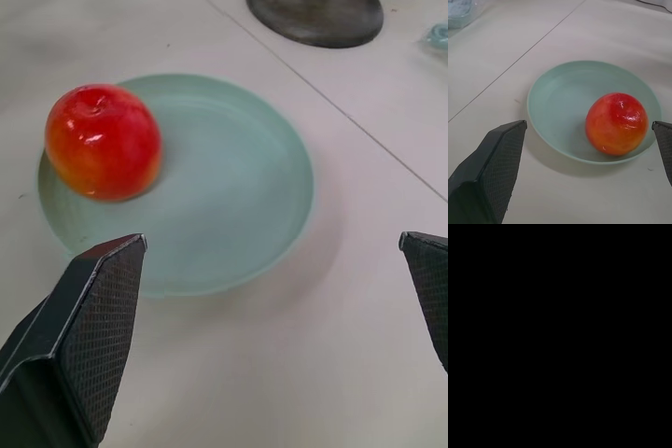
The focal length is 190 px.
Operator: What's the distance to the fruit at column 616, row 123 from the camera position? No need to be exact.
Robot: Maybe 19 cm.
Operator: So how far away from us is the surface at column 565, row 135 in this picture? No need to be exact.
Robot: Its depth is about 24 cm.
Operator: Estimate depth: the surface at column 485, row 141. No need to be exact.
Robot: Maybe 7 cm.
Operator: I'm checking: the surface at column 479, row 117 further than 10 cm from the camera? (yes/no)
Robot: yes
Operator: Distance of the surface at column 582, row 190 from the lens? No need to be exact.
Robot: About 20 cm.
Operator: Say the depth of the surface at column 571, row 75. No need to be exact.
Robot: I'd say 31 cm.
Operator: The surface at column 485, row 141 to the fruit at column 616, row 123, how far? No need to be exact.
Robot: ~15 cm
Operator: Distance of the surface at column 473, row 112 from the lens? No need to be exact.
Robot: Looks like 28 cm.
